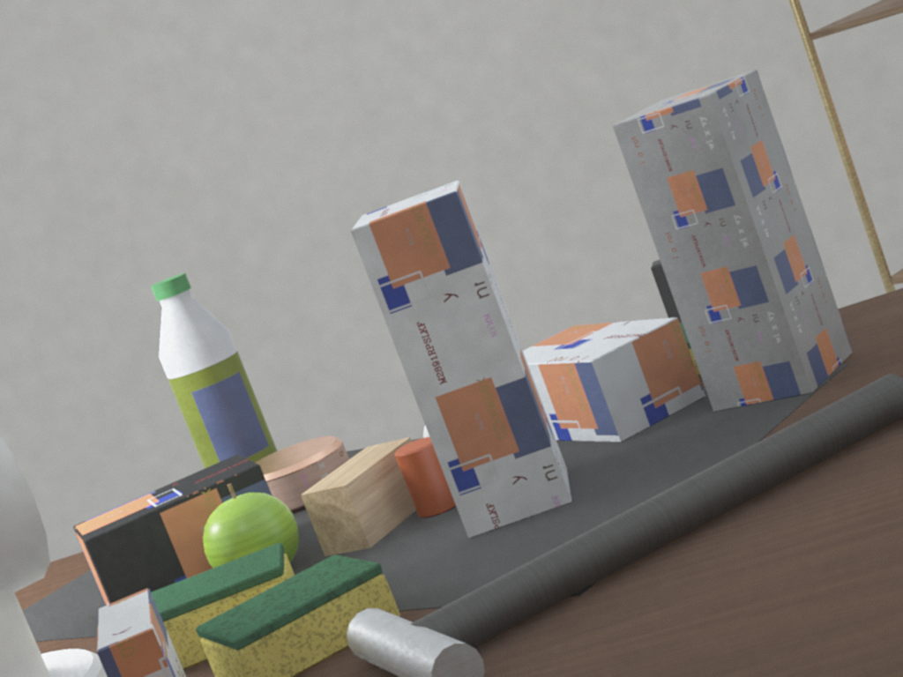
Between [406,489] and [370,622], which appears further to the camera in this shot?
[406,489]

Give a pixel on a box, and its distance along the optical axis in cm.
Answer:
(463,359), 101.5 cm

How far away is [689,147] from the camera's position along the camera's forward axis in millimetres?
1056

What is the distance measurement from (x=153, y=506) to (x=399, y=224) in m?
0.285

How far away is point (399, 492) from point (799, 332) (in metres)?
0.283

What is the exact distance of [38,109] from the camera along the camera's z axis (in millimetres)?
4231

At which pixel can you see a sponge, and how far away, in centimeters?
[295, 620], 90.3 centimeters

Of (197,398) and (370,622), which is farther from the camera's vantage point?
(197,398)

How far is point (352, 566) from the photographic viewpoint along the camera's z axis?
94.1 centimetres

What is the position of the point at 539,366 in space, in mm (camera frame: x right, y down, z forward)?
(60, 19, 1170)

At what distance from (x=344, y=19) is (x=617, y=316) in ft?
3.272

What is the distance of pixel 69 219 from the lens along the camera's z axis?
14.037 feet

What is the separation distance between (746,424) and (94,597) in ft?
1.641

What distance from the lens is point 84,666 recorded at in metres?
0.940

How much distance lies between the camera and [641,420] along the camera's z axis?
1.130 metres

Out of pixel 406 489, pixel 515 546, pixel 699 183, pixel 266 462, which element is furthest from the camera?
pixel 266 462

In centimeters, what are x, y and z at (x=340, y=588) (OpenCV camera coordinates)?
(-5.9, 13.4, 91.4)

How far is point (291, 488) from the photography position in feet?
4.132

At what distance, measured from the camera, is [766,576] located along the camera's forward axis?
79.5 cm
